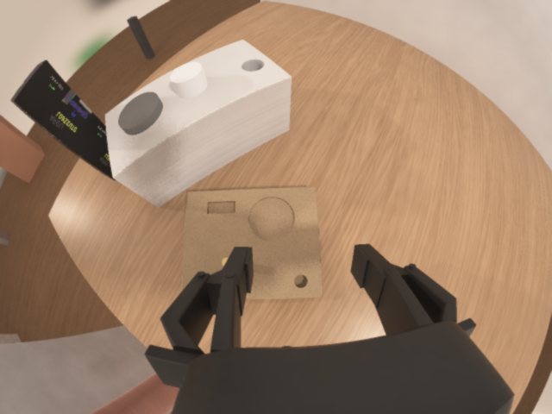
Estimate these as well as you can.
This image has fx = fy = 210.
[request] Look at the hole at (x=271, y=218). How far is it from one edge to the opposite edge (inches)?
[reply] 1.6
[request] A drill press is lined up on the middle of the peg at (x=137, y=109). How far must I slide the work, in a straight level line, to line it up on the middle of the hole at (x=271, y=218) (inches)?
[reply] 5.4
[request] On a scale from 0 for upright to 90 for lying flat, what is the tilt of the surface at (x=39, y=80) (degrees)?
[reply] 0
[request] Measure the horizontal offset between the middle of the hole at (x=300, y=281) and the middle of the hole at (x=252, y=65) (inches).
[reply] 7.4
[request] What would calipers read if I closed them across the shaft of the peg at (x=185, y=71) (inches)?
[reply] 1.1
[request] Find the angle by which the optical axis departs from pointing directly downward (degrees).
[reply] 18
